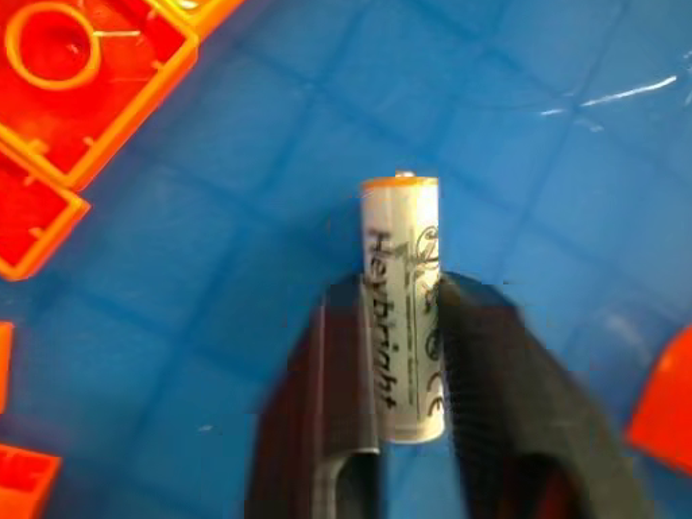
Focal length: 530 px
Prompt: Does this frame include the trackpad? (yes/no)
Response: No.

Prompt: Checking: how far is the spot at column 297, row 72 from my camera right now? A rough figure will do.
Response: 4 inches.

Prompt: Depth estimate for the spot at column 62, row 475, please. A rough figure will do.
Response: 4 inches.

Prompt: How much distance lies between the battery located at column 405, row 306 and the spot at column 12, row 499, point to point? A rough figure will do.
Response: 3 inches.

